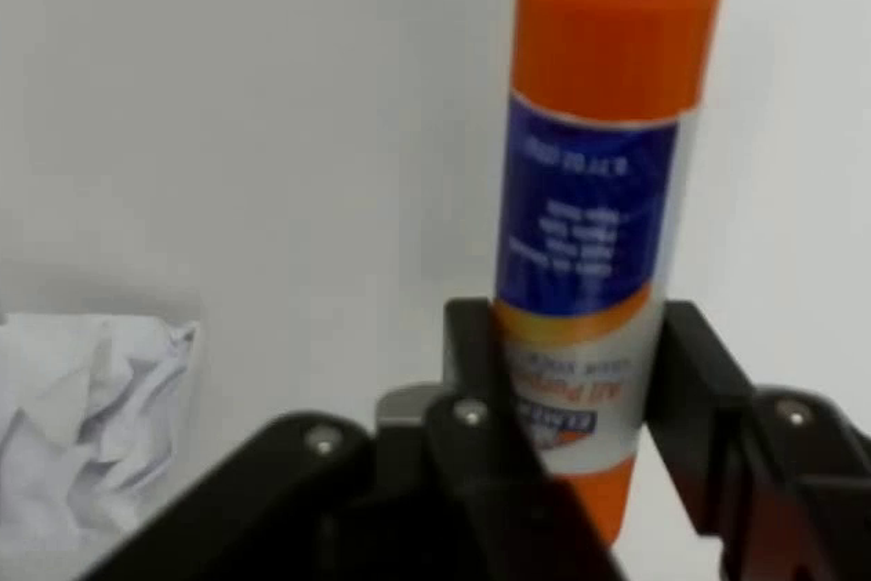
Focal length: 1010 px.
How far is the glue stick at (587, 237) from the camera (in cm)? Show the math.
Physical size ≈ 2.5 cm
Opposite edges: (499, 221), (671, 252)
Apparent size = √((671 - 499)² + (252 - 221)²) = 175 px
Distance from the camera = focal length · physical size / apparent size = 1010 · 2.5 / 175 = 14.4 cm
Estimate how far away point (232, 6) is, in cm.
21.4
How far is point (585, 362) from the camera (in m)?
0.153
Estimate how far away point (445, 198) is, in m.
0.241
